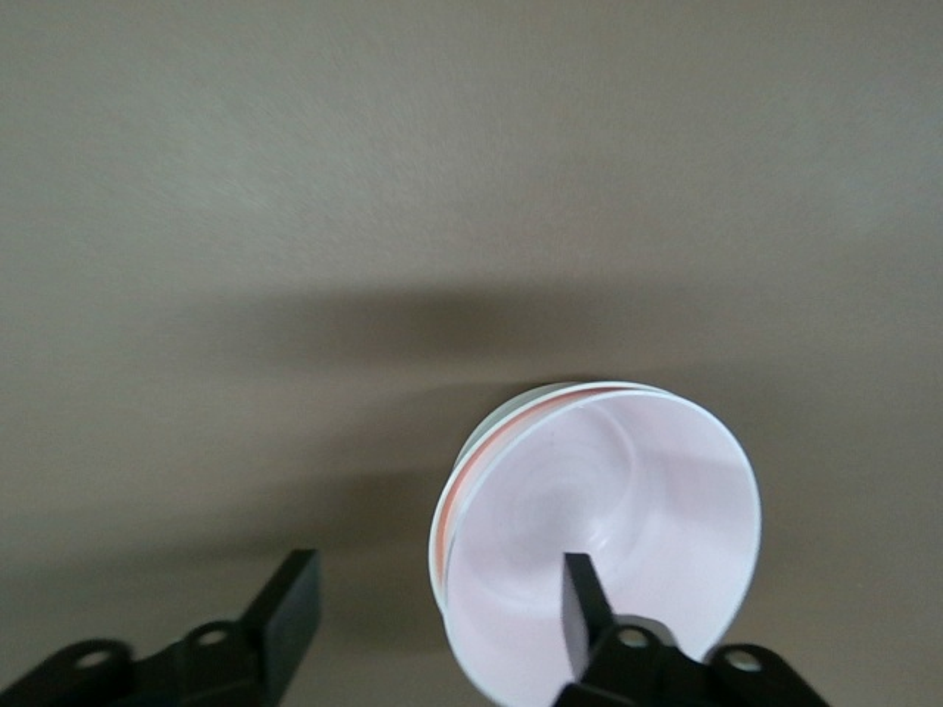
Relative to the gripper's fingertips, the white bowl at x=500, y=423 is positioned 0.019 metres to the right, 0.036 metres up and 0.041 metres forward.
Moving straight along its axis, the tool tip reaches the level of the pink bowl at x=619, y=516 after 0.077 metres.
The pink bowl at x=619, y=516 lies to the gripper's right.
